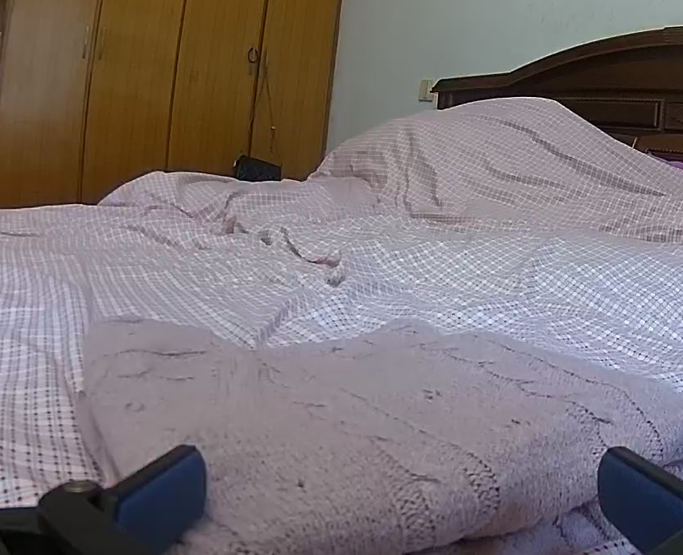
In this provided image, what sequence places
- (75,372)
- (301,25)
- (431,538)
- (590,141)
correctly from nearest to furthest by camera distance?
(431,538) → (75,372) → (590,141) → (301,25)

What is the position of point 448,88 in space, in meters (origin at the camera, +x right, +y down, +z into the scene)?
(0.397, -0.729, 2.246)

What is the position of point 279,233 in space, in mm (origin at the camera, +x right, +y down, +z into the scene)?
(-105, -76, 1034)

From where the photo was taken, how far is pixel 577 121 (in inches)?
53.45

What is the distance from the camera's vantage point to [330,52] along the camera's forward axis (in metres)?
3.154

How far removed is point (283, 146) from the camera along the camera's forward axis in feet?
10.232

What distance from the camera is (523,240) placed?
2.685 ft

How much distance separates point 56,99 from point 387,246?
2.365 m

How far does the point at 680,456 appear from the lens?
0.620 feet

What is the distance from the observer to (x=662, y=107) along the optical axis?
1473mm

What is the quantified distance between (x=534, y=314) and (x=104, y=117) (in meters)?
2.586

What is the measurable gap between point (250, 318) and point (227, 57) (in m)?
2.717

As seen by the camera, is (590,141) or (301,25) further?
(301,25)

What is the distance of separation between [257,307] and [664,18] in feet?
5.400

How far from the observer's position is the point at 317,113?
3176 mm

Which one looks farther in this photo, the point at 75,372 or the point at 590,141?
the point at 590,141

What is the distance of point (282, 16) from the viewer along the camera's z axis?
117.65 inches

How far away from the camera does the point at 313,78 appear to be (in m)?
3.135

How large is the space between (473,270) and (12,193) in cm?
247.4

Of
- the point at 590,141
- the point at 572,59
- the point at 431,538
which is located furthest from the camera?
the point at 572,59

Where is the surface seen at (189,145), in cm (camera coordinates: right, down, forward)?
(-74.7, -64.8, 288.7)

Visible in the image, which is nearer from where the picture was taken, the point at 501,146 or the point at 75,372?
the point at 75,372

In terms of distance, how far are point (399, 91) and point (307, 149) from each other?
685 millimetres
